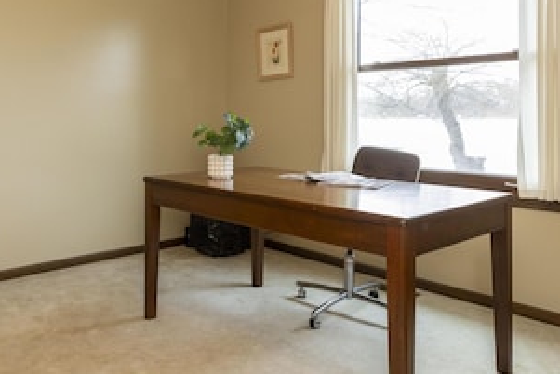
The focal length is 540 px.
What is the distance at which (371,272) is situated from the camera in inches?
148

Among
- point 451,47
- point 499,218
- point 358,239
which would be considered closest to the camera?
point 358,239

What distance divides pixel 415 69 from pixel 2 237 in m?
2.86

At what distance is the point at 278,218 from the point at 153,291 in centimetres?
99

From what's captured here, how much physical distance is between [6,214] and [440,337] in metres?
2.65

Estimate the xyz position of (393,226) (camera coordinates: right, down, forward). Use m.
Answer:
(0.35, 0.11, 1.80)

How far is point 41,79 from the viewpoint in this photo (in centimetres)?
344

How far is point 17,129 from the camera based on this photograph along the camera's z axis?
132 inches

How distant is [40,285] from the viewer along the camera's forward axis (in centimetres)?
331

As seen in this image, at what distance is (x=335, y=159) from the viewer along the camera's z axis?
3.72 metres

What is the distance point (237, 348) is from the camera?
8.45 ft

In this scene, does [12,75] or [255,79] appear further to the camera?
[255,79]

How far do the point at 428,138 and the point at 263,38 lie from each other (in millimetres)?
1576

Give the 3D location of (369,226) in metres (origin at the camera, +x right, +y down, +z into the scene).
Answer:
(0.29, 0.12, 1.88)

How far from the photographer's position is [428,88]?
342 cm

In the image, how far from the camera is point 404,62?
3.49 meters

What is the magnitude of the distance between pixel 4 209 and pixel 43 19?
129 cm

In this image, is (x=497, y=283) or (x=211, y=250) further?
(x=211, y=250)

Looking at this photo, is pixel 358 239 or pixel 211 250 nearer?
pixel 358 239

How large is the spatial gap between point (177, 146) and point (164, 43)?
2.73ft

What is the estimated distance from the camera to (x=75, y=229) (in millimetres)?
3746

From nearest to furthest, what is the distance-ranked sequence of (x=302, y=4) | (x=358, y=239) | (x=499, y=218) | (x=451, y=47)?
(x=358, y=239)
(x=499, y=218)
(x=451, y=47)
(x=302, y=4)

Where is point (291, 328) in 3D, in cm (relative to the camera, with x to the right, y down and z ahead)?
(4, 69, 284)
